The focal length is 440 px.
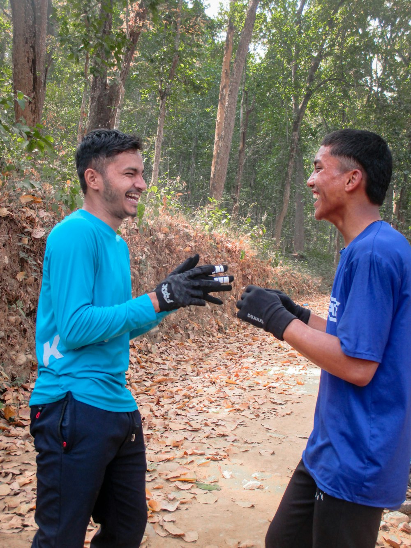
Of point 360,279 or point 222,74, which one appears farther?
point 222,74

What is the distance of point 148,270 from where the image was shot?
856 cm

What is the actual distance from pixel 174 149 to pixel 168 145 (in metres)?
0.70

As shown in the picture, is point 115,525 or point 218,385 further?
point 218,385

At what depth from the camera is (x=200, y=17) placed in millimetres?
15266

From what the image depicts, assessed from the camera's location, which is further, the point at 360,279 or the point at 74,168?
the point at 74,168

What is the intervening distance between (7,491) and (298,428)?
3.11m

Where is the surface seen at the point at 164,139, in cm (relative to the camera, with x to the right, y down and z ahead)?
(-295, -958, 3177)

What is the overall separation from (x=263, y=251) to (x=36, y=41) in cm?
972

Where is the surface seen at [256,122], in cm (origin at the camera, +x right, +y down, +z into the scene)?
(367, -1096, 3209)

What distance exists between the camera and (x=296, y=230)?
97.1 ft

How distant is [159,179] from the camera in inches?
513

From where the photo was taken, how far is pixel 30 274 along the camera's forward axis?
231 inches

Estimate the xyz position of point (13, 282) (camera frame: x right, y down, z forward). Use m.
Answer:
(-2.44, 0.11, 5.64)

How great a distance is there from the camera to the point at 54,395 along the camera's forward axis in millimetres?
2051

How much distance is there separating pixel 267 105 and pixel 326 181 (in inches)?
1057

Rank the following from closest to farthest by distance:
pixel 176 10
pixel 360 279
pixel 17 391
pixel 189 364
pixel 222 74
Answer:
pixel 360 279 → pixel 17 391 → pixel 189 364 → pixel 176 10 → pixel 222 74

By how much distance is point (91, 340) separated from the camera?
201 cm

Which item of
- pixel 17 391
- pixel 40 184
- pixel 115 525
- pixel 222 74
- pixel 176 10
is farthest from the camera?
pixel 222 74

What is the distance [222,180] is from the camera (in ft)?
53.1

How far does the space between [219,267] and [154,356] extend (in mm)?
5452

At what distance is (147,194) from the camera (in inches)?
422

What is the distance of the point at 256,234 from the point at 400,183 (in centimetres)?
1011
